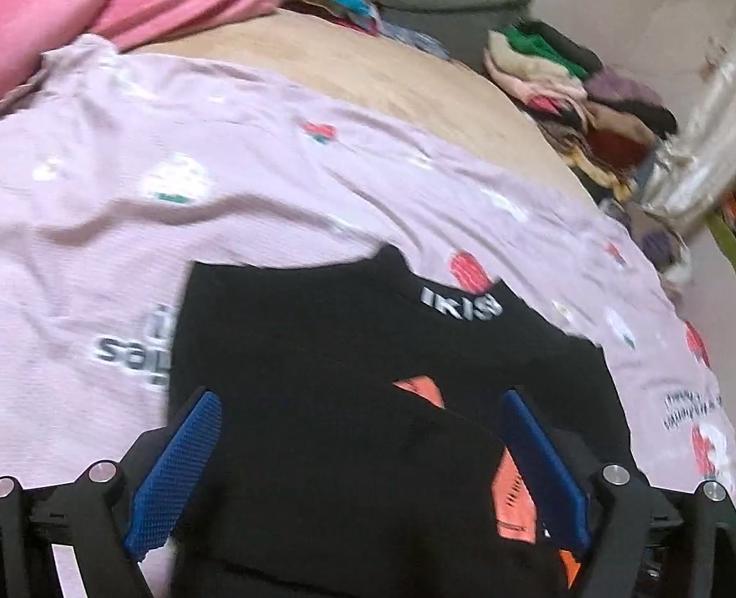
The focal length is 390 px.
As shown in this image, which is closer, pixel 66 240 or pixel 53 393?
pixel 53 393

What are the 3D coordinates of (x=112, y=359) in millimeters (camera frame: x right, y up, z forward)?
(-147, -36, 190)

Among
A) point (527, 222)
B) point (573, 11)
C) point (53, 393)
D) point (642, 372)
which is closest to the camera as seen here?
point (53, 393)

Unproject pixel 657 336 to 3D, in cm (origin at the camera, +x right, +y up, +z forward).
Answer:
(49.3, -6.7, 53.3)

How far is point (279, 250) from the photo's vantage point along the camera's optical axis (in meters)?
0.296

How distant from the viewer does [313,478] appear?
0.182 m

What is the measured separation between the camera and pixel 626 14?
1577 mm

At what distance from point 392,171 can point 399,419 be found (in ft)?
1.118

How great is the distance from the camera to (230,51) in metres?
0.636

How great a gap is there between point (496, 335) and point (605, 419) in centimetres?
14.1

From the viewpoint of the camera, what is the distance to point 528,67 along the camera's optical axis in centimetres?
135.4

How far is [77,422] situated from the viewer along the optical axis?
16.0 centimetres

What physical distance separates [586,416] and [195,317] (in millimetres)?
326

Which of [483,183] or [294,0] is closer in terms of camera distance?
[483,183]

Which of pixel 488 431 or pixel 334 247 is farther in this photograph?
pixel 334 247

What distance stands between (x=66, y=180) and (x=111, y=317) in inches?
6.54

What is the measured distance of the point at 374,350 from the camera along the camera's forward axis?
25.9 cm

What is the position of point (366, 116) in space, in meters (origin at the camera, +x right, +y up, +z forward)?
(-0.001, 0.275, 0.549)

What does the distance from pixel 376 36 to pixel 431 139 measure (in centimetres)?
103.4

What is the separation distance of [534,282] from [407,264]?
0.662 ft

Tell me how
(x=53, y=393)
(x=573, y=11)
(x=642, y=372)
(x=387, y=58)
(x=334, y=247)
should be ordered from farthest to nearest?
(x=573, y=11) → (x=387, y=58) → (x=642, y=372) → (x=334, y=247) → (x=53, y=393)

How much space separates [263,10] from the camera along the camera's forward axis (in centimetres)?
92.6

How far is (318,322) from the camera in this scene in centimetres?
25.3
